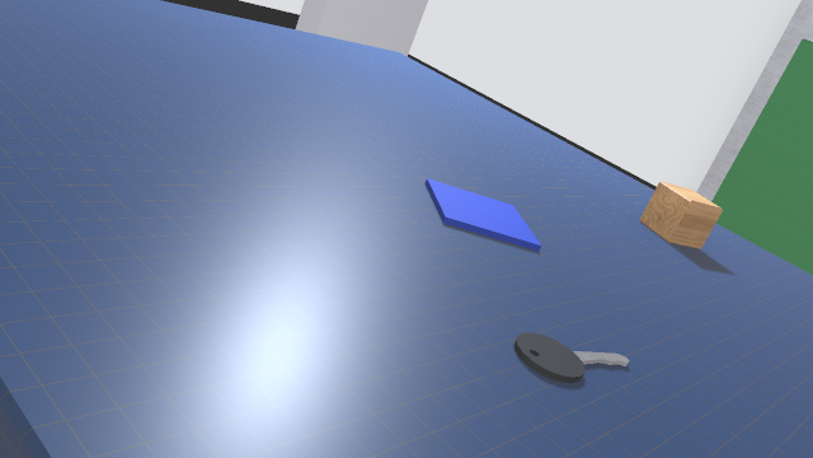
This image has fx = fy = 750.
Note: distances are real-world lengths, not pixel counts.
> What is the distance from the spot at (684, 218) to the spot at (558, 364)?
274mm
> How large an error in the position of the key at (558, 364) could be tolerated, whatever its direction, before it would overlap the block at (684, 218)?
231mm
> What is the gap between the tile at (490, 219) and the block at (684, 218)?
139mm
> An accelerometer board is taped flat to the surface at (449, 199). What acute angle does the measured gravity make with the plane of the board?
90°
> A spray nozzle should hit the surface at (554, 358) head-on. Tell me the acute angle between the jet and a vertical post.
0°
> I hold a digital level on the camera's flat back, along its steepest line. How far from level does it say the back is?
70°
